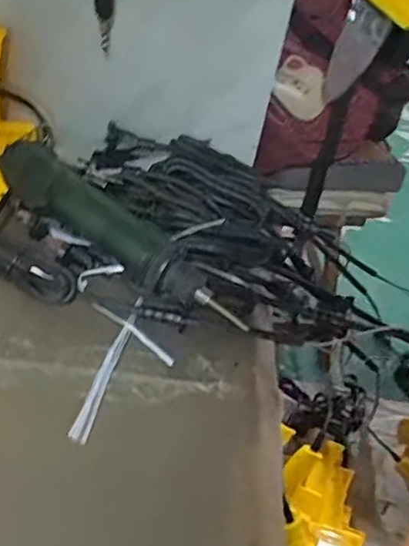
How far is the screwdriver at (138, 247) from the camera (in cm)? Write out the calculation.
Edge pixels: (3, 151), (245, 331)
Actual size parallel to the image plane ≈ 24.5 cm
Apparent size = √((245 − 3)² + (331 − 151)²) = 302 px
Focal length ≈ 600 px
Depth = focal length × actual size ÷ apparent size = 600 × 24.5 ÷ 302 = 48.7 cm
